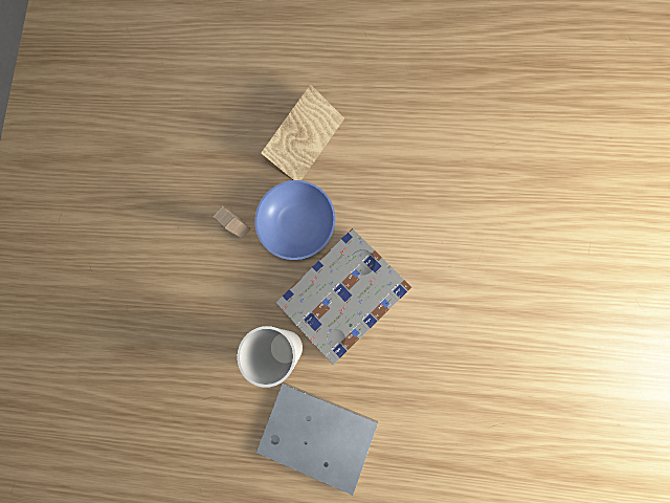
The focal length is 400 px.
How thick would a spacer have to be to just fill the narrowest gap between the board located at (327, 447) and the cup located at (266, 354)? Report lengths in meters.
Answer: 0.022 m
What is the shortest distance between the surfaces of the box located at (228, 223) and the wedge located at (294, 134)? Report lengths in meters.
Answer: 0.092 m
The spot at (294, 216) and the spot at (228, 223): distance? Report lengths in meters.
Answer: 0.104 m
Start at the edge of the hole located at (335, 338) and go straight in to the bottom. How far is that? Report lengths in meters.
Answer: 0.003 m
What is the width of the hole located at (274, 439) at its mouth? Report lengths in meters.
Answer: 0.013 m
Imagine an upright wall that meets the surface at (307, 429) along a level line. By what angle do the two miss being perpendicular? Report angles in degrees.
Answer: 0 deg
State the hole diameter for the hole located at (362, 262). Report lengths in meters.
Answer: 0.034 m
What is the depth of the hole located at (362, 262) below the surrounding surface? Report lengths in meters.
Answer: 0.004 m
